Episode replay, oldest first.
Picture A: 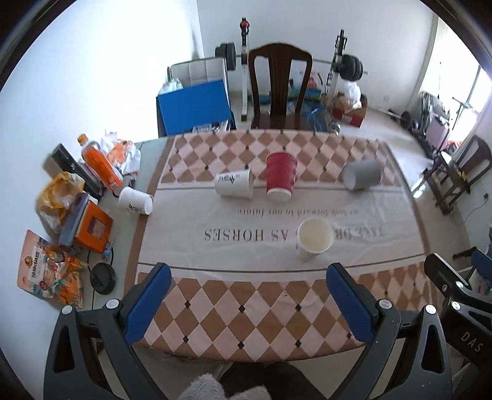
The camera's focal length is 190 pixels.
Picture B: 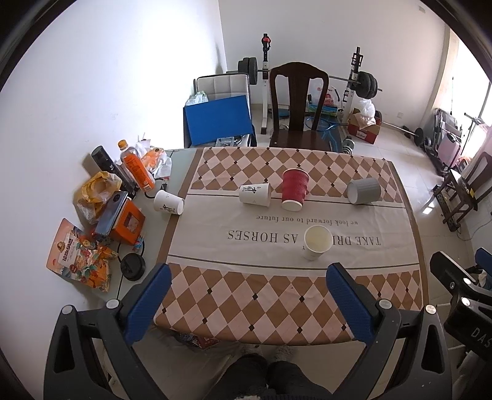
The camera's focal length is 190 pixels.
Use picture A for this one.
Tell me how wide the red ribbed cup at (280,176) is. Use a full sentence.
The real width of the red ribbed cup at (280,176) is roughly 7.7 centimeters.

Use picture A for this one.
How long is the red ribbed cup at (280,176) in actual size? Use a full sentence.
From one end to the other, the red ribbed cup at (280,176) is roughly 13.0 centimeters.

